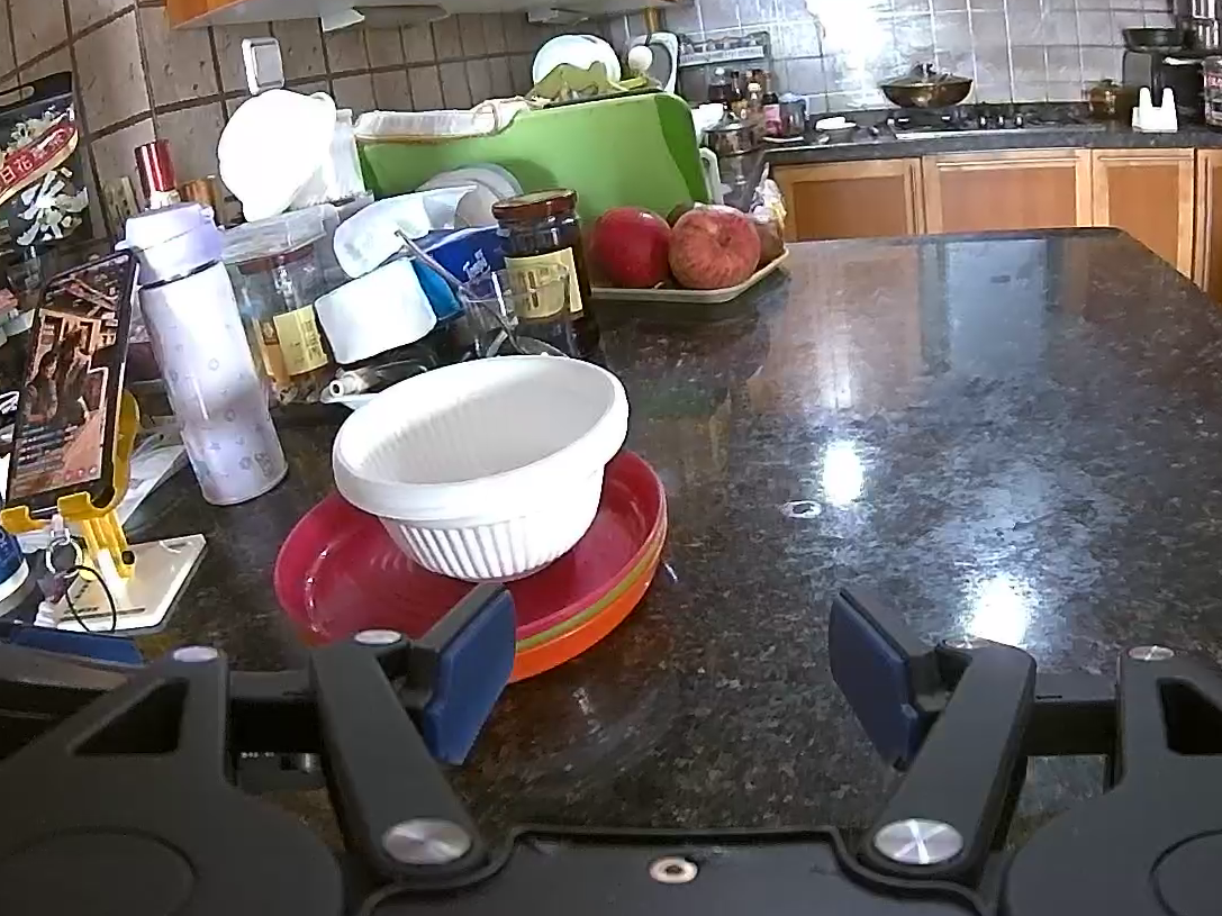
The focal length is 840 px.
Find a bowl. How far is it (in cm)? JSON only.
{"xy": [479, 509], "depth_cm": 30.2}
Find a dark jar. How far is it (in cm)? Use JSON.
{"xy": [542, 235], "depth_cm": 61.6}
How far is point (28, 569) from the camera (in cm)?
44.3
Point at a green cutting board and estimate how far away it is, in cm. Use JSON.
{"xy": [630, 148], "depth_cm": 86.9}
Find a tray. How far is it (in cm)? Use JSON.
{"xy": [754, 280], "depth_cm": 74.9}
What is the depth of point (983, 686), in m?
0.079
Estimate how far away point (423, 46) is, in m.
1.644
